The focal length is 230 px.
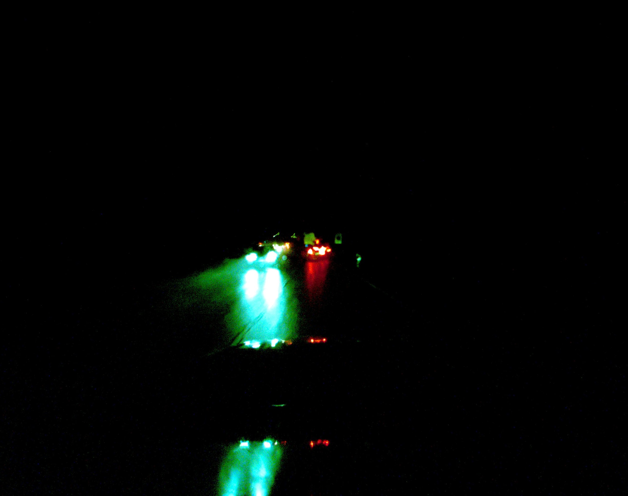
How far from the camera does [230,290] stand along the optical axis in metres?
8.74

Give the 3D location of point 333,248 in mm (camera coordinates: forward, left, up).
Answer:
(36254, -2245, -261)

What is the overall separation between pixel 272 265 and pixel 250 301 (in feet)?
44.3

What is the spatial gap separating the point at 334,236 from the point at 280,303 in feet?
98.5

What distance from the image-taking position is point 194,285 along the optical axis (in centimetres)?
1003

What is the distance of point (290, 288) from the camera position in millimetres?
8582

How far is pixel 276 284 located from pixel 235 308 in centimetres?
369

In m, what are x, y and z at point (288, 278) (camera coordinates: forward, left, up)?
(11.48, 1.47, -1.56)

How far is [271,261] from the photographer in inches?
795

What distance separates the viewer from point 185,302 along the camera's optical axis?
6.86 meters

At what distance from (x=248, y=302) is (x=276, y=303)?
87 centimetres

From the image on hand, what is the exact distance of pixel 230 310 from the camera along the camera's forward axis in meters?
5.87

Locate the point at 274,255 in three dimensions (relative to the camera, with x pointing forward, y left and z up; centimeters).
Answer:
(2043, 382, -76)

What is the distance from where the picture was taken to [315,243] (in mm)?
72160

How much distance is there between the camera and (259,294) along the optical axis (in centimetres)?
776

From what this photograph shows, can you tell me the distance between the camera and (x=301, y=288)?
850 centimetres

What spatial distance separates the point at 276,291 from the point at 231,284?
296 centimetres
